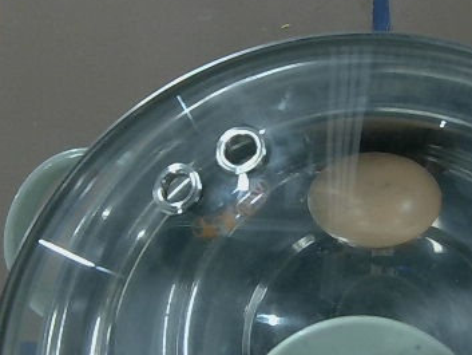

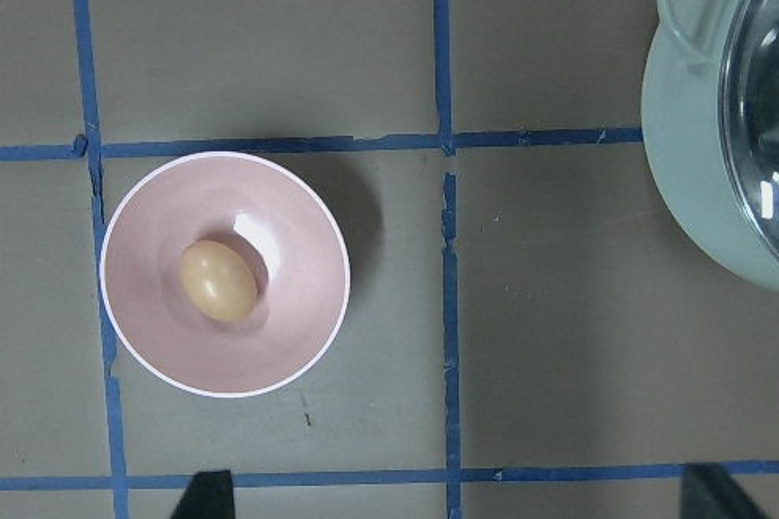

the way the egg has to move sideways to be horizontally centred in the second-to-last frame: left.
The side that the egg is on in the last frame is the left.
